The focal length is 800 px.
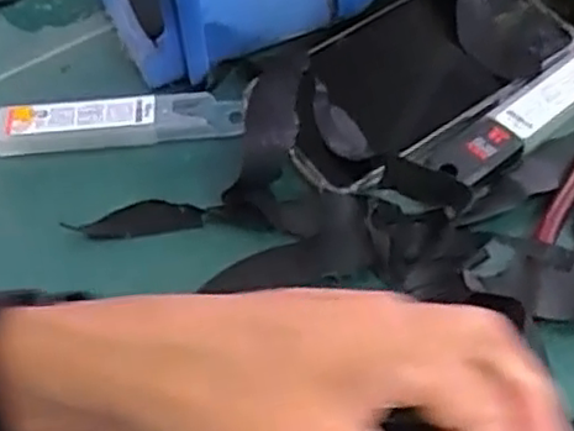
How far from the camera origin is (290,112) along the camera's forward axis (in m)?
0.379

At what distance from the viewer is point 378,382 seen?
8.36 inches

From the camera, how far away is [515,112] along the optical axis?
1.292 ft

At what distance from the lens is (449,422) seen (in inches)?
8.91

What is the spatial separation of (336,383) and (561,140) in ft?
0.756

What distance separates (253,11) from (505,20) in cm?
13.2

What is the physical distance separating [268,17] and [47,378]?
0.886ft

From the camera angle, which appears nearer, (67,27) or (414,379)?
(414,379)

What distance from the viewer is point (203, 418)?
0.642 feet

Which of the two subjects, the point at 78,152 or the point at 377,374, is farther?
the point at 78,152

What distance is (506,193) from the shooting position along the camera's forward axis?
1.211 ft

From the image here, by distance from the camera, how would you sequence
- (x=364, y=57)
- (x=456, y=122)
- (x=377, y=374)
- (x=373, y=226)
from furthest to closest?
(x=364, y=57) → (x=456, y=122) → (x=373, y=226) → (x=377, y=374)

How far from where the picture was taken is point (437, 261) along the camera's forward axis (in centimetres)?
35.1

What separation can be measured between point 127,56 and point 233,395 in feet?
0.932

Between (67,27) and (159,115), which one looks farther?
(67,27)

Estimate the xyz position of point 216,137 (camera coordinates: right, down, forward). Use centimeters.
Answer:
(-3.6, -3.9, 40.7)

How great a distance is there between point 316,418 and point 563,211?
20.8cm

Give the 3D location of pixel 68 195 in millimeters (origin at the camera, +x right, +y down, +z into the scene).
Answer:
(-112, -10, 409)

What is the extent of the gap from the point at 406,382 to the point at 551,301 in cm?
13.7

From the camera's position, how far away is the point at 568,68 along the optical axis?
16.01 inches

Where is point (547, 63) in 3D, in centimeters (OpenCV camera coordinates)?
(13.2, -7.7, 40.8)

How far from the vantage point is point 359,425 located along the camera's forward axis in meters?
0.206

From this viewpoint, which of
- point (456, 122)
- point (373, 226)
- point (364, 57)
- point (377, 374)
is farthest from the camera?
point (364, 57)
